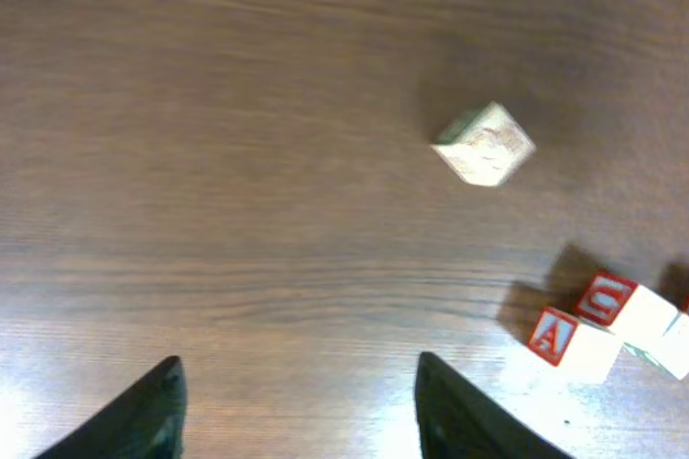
**Which direction, right or left, gets the red-faced cube at [618, 305] over to the block at [485, 145]?**
left

**To get to the block at [485, 145] in this view, which way must the pale wooden cube at [675, 351] slide, left or right?**
left

**If the robot picked up the block at [485, 145] and carried it over to the pale wooden cube at [675, 351], would it move up or down in the image?**
down

